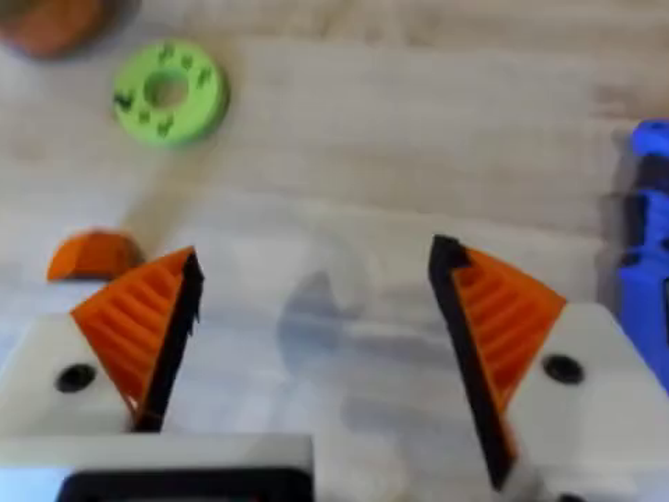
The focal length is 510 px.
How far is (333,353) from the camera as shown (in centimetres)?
37.6

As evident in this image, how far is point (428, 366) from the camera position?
1.216 ft

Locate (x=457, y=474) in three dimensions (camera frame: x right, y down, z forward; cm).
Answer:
(8.5, 15.5, 36.0)

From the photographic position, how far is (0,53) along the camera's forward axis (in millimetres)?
435

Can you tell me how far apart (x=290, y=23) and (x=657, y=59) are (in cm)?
28.2

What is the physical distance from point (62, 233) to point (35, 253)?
0.089ft

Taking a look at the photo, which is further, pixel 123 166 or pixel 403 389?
pixel 123 166

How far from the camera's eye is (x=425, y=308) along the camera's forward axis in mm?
376

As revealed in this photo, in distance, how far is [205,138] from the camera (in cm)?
40.8

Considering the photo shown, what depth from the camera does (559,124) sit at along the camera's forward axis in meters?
0.389

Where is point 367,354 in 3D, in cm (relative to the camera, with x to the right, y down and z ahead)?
(2.3, 7.6, 37.4)

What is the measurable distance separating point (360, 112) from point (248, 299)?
0.170 meters

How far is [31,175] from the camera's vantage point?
0.414 m

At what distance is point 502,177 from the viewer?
38.6cm

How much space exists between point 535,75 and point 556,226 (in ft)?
0.386

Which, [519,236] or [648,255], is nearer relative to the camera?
[648,255]

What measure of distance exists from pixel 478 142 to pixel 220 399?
27.3 cm

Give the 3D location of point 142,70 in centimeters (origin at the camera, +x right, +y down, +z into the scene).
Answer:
(-15.4, -14.6, 40.1)

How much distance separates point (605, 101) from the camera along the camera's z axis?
39.0 cm

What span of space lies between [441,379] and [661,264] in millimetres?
157

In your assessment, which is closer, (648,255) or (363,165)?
(648,255)
